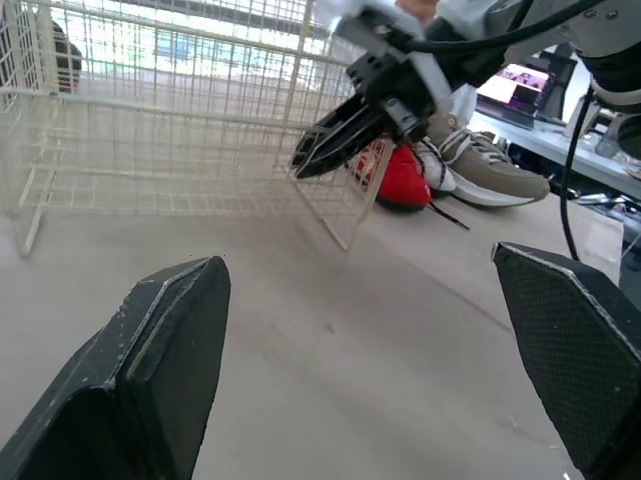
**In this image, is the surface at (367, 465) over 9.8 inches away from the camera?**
nope

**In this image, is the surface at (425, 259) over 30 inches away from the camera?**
nope

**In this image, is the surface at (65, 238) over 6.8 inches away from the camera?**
yep

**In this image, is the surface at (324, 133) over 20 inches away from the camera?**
nope

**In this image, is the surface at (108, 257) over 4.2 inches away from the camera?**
yep

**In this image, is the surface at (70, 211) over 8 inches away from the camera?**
yep

